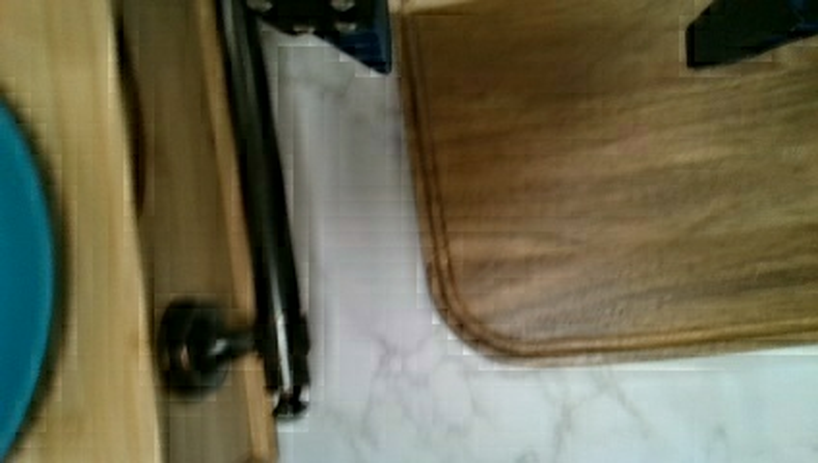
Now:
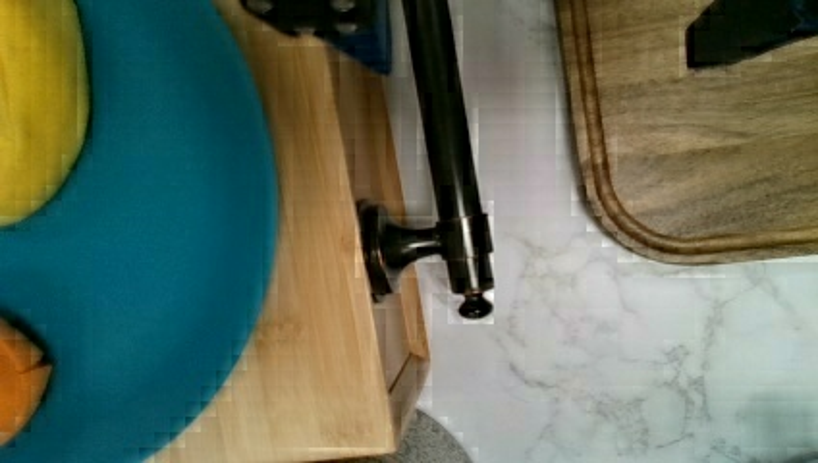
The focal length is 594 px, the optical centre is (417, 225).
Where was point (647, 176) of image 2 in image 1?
[488, 279]
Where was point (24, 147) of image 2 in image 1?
out of view
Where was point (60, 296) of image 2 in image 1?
out of view
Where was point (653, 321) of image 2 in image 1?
[502, 425]
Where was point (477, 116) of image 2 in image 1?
[337, 217]
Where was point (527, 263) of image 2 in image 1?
[382, 361]
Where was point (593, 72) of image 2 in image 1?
[438, 179]
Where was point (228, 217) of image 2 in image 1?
[18, 312]
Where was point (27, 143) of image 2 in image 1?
out of view
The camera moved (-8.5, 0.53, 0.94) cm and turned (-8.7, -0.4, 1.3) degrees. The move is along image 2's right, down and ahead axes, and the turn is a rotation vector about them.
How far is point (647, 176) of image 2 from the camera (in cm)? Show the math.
Same point in image 1: (488, 279)
Lens distortion: small
Corrected for the turn = (488, 279) rotated by (8.7, 0.4, -1.3) degrees = (492, 187)
Disparity in x = 492 - 647 = -155 px
Pixels from centre = 492 - 417 = 75 px
Depth = (focal length * move right - pixels from centre * move ahead) / disparity = (594 * (-8.5) - 75 * 0.94) / (-155) = (-5049 - 70.5) / (-155) = -5119.5 / (-155) = 33.0 cm
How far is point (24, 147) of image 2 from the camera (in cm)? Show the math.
Same point in image 1: out of view, so can't triangulate
Depth ≈ 22.2 cm
